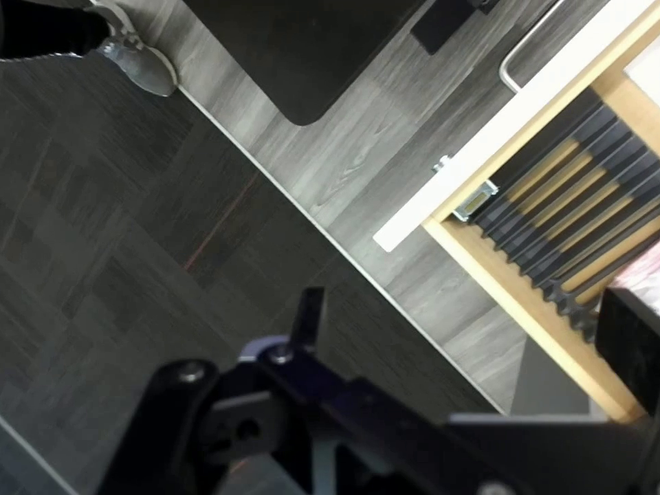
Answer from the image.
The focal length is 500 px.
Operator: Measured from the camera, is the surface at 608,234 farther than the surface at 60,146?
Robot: no
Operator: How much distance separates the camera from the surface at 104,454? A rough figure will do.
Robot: 2.2 m
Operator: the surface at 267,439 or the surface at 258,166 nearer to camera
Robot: the surface at 267,439
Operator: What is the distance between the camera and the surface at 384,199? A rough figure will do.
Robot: 1.2 m
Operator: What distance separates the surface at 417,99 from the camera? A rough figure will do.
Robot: 1.1 m
